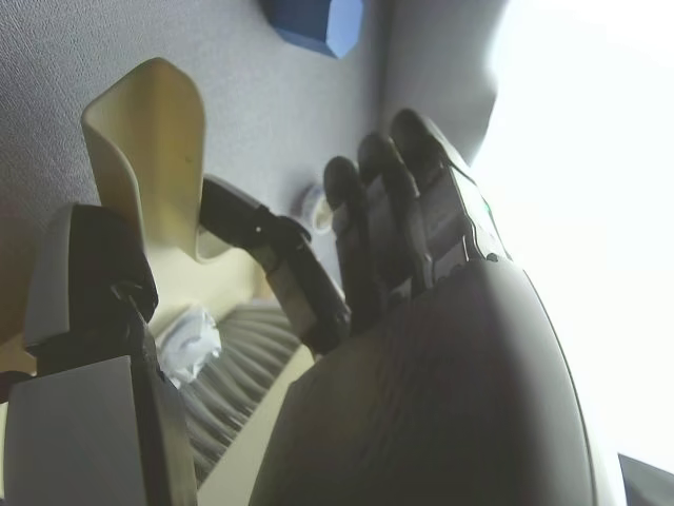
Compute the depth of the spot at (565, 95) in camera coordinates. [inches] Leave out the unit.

10.6

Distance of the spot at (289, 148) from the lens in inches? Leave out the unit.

9.5

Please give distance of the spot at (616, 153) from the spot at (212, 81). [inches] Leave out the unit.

12.2

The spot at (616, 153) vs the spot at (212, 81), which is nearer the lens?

spot at (212, 81)

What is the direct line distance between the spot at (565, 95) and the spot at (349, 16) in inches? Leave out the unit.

7.5

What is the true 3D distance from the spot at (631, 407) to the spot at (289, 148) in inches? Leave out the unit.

22.3

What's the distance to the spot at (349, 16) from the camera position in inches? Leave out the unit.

6.8

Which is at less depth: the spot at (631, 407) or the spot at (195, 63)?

spot at (195, 63)

